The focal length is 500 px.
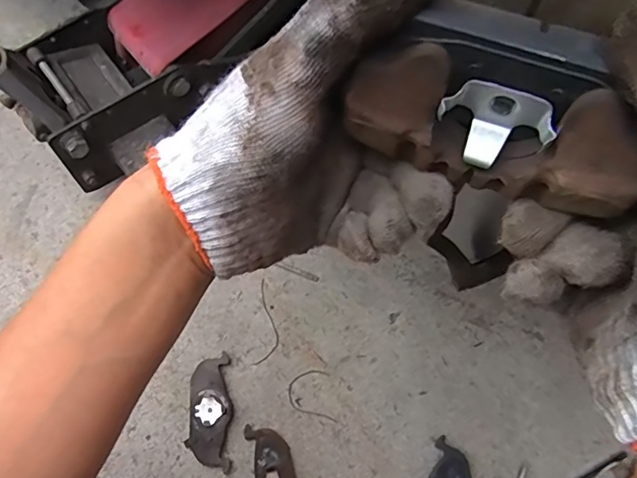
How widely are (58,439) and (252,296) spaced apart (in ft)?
1.498

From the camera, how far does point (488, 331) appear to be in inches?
26.59

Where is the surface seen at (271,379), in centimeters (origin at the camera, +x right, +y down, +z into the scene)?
(-6.1, 18.3, 62.9)

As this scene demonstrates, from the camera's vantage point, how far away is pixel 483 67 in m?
0.184

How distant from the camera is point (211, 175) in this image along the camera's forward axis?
0.627 ft

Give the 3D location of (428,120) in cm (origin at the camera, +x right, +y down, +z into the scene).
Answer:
(4.2, -4.5, 20.2)

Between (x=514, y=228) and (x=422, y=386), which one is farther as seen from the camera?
(x=422, y=386)

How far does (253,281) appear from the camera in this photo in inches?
26.91

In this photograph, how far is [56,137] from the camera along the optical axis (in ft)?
1.994

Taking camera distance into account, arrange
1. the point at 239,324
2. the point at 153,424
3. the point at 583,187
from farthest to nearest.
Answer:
the point at 239,324 > the point at 153,424 > the point at 583,187

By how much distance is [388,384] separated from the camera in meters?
0.633

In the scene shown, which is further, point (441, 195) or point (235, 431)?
point (235, 431)

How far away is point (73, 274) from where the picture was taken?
214 mm

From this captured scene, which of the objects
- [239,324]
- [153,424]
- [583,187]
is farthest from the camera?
[239,324]

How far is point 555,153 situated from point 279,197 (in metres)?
0.104

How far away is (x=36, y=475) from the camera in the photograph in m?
0.220

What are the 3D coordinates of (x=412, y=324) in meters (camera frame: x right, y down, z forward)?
(0.123, 0.115, 0.669)

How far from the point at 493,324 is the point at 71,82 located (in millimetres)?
664

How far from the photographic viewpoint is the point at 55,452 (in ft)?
0.730

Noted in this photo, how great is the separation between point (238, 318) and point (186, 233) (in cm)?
46.7

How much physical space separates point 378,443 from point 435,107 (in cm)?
50.6

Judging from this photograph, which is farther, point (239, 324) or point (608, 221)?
point (239, 324)

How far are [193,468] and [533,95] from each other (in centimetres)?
55.8
